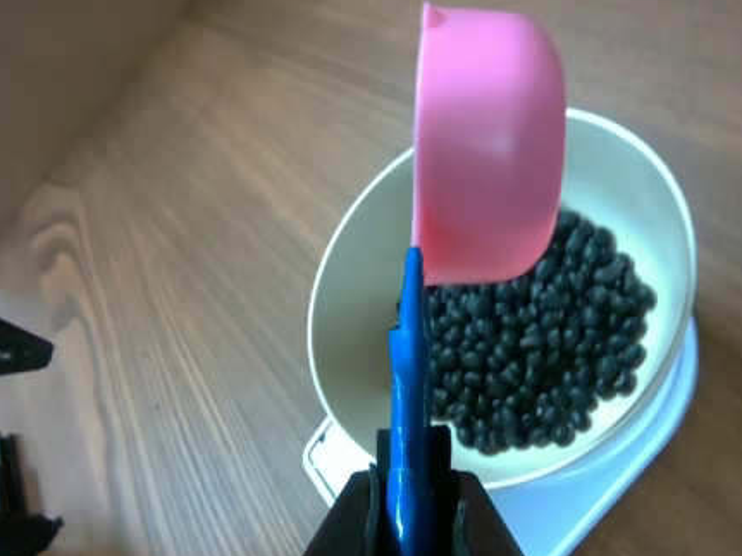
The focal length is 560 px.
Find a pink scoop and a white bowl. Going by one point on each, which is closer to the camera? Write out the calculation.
Pink scoop: pixel (489, 83), depth ≈ 13.0 cm
White bowl: pixel (620, 190), depth ≈ 24.2 cm
Comparison: 13.0 < 24.2
Closer to the camera: pink scoop
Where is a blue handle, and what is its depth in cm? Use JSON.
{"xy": [410, 508], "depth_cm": 7.6}
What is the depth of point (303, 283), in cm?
43.3
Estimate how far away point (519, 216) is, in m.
0.14
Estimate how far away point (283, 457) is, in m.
0.38
